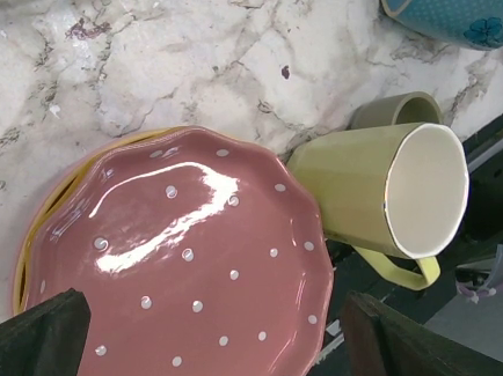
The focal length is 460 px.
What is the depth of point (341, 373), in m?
0.423
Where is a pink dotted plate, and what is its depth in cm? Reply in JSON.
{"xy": [188, 237], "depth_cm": 26.2}
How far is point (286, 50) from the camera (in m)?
0.338
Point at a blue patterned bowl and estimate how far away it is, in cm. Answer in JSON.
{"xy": [476, 6], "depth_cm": 35.4}
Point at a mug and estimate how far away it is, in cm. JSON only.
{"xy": [384, 193], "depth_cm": 25.2}
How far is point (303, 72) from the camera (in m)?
0.349
